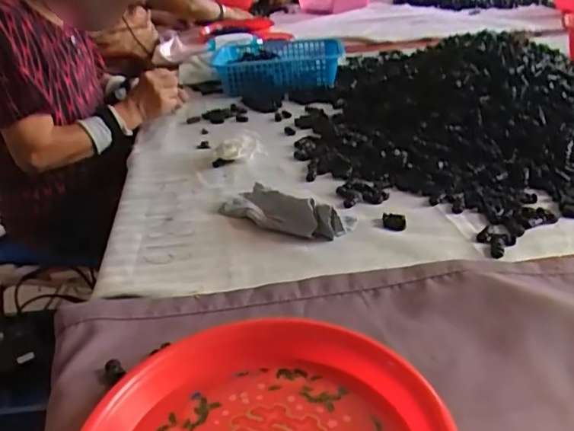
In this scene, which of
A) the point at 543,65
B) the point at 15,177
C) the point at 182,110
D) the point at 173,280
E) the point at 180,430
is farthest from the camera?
the point at 182,110

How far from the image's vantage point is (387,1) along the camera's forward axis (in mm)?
2556

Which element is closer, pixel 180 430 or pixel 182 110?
pixel 180 430

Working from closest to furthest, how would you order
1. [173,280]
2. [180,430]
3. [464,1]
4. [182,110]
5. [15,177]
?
[180,430] < [173,280] < [15,177] < [182,110] < [464,1]

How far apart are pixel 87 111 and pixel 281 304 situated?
722 millimetres

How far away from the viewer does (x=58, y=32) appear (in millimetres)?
1007

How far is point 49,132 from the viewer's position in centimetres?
98.6

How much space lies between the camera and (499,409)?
0.426 m

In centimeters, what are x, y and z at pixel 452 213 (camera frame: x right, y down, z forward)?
(20.8, -0.2, 69.6)

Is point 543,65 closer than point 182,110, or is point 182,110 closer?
point 543,65

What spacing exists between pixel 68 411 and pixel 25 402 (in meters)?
0.418

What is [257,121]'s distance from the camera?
1117 mm

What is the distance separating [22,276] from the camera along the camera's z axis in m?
1.108

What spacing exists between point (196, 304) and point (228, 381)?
112 mm

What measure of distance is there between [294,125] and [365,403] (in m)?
0.719

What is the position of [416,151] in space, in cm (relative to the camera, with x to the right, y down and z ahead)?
(19.2, -9.4, 82.2)

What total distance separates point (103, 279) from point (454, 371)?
0.379 metres

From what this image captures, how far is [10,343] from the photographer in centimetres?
93.3

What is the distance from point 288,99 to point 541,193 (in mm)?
608

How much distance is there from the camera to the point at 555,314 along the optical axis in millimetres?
506

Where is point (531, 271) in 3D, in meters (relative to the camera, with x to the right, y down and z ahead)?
(0.253, 0.058, 0.571)

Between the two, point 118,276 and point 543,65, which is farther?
point 543,65

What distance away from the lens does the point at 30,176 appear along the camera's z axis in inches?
40.03
